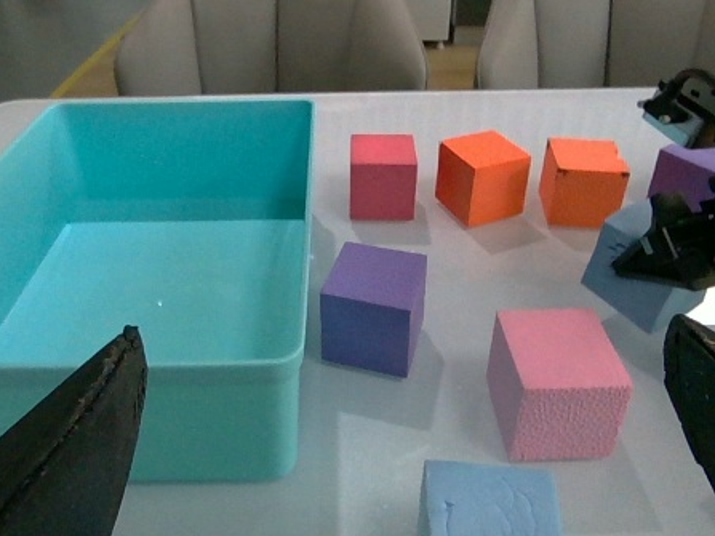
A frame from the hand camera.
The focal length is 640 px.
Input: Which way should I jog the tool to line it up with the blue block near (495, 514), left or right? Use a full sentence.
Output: Aligning the TCP with the blue block near (495, 514) requires a shift to the right.
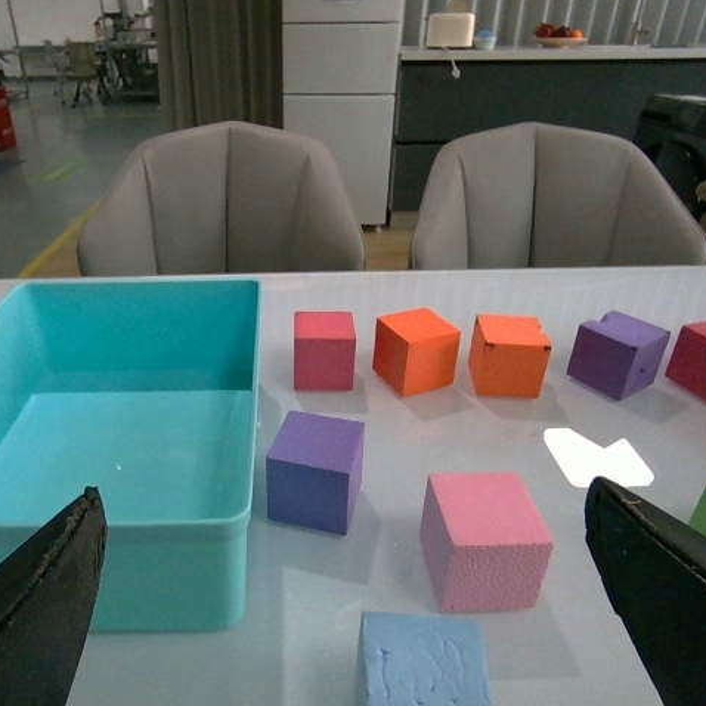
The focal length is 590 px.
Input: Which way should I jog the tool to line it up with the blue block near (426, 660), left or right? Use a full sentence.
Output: Aligning the TCP with the blue block near (426, 660) requires a shift to the right.
